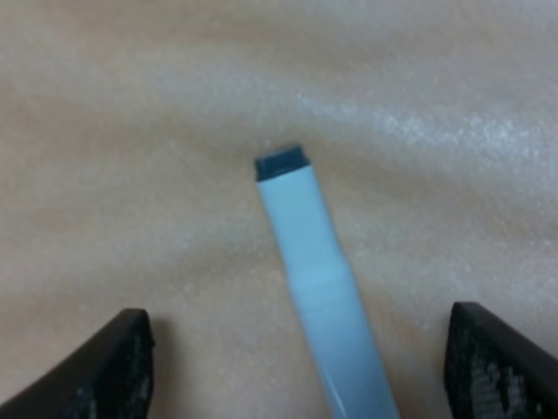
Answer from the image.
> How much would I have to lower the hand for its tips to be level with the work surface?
19 mm.
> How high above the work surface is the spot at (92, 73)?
0 mm.
